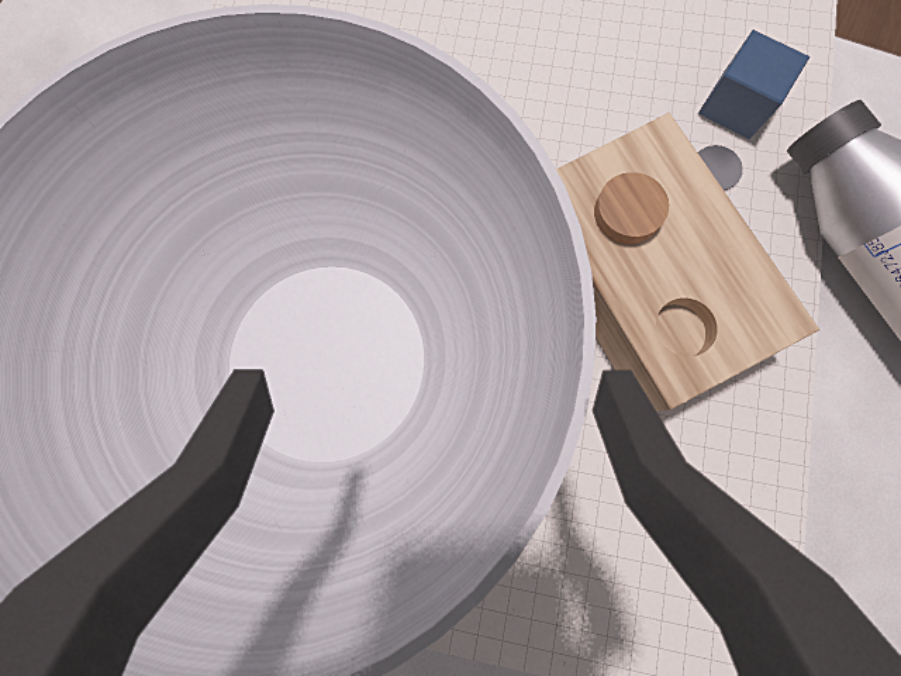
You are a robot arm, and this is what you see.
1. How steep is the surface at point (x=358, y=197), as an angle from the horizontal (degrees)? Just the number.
52
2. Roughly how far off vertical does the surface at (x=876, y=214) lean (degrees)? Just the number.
37
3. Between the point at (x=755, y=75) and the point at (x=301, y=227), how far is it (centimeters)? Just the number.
21
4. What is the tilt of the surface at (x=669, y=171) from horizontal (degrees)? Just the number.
0
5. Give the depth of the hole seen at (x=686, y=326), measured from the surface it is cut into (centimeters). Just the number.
1
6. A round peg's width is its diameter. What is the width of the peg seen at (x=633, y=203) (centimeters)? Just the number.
3
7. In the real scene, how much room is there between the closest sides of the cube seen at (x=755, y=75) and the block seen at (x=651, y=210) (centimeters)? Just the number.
4
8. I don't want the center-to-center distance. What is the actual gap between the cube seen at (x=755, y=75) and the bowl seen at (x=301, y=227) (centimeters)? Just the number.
13
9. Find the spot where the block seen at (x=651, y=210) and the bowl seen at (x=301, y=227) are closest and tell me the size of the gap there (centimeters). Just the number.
3
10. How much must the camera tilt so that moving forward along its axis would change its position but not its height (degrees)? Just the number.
79
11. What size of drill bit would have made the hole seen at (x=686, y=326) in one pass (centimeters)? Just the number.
2
